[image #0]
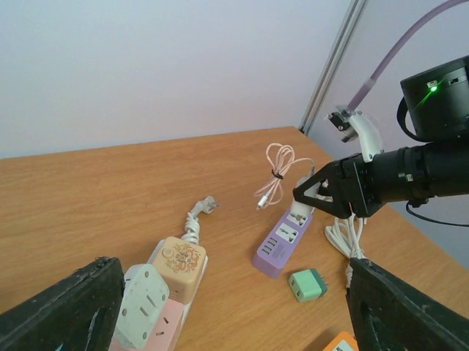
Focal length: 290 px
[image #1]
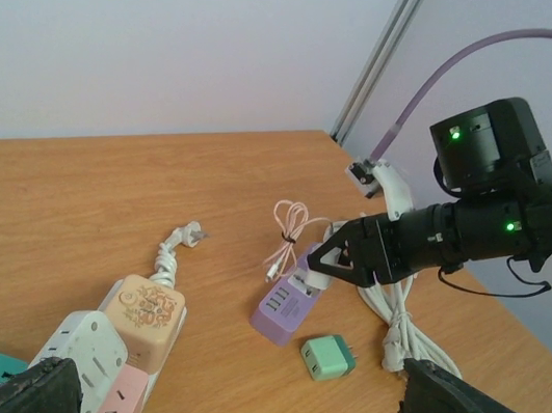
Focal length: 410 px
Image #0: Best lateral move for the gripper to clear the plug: left.
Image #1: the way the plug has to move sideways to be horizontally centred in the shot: right.
